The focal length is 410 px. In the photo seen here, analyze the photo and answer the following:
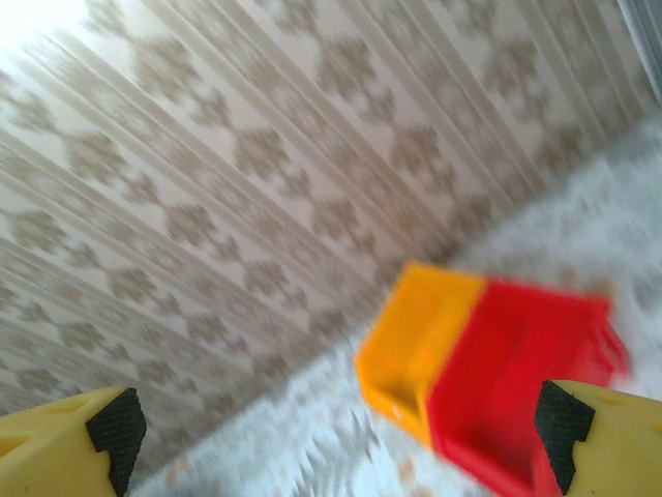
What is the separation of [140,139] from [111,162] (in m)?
0.049

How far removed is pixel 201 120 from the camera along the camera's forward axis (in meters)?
0.465

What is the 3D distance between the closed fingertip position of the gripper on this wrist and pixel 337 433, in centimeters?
49.6

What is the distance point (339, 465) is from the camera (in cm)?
50.7

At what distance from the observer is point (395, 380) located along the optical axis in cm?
50.9

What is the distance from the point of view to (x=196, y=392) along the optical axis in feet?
2.412

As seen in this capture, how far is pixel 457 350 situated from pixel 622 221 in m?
0.237

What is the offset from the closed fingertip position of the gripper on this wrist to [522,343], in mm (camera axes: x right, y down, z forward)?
(201, 66, 336)

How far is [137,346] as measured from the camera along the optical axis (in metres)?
0.655

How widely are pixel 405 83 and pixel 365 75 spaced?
0.048 m

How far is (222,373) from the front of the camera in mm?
711

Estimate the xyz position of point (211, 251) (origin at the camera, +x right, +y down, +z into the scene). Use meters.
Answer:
(-0.172, 0.004, 0.567)

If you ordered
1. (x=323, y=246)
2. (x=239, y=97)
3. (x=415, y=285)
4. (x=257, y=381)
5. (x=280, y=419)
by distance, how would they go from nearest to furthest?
(x=239, y=97) → (x=415, y=285) → (x=323, y=246) → (x=280, y=419) → (x=257, y=381)

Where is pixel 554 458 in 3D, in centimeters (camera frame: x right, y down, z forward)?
(4.8, 4.6, 8.7)

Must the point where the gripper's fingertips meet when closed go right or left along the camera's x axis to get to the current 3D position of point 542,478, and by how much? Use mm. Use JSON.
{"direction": "right", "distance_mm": 150}

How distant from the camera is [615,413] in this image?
0.234 ft

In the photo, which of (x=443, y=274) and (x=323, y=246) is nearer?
(x=443, y=274)

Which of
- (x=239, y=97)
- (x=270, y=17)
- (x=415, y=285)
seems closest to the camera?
(x=270, y=17)

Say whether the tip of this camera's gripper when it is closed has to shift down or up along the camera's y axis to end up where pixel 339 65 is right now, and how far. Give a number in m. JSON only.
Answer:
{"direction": "up", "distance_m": 0.238}

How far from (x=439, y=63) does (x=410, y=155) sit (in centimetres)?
11.1

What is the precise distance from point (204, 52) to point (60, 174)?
23.5 centimetres

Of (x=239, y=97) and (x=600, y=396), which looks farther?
(x=239, y=97)

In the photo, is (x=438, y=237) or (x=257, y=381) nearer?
(x=438, y=237)

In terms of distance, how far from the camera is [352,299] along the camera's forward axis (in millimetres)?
643

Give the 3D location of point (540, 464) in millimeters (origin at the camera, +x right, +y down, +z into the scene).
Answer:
(149, 156, 289)

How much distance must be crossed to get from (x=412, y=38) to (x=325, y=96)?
0.370 ft

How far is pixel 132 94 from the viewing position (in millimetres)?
442
